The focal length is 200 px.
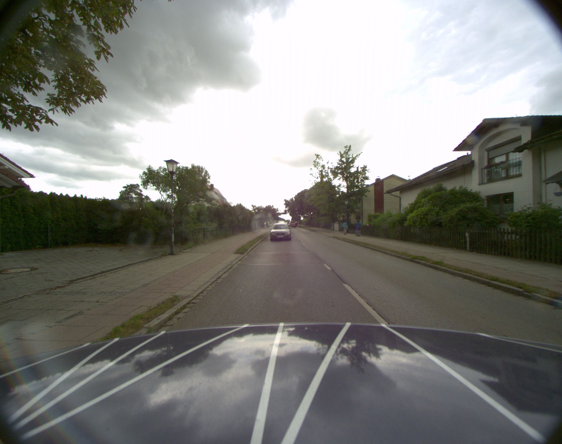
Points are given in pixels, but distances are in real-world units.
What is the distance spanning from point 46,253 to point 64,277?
5.16 metres

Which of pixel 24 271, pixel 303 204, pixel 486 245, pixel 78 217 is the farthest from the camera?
pixel 303 204

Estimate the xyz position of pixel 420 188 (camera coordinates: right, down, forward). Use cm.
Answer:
(1257, -327, 1797)

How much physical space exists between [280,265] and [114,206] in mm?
11286

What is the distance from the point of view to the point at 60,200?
406 inches

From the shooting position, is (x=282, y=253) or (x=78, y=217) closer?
(x=282, y=253)

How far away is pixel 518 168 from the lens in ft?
33.7

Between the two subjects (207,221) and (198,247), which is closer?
(198,247)

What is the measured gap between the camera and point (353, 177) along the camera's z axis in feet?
96.8

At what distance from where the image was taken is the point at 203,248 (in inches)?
446

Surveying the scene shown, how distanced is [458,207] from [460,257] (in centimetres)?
488

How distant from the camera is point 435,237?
10400 millimetres

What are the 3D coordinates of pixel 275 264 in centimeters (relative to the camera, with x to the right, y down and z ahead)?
(-26, 158, 773)

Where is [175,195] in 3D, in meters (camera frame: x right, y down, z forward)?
(-5.58, -1.51, 10.35)

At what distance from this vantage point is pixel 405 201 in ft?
66.6

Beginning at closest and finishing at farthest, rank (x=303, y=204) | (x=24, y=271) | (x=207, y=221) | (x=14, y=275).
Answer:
(x=14, y=275), (x=24, y=271), (x=207, y=221), (x=303, y=204)

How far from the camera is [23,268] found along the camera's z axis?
6234mm

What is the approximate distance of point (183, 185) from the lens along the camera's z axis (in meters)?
10.5

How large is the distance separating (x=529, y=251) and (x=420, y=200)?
7112 millimetres

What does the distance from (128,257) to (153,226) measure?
3.36 metres

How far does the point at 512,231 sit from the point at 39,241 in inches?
760

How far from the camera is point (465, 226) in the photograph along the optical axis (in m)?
8.85

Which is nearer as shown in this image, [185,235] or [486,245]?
[486,245]
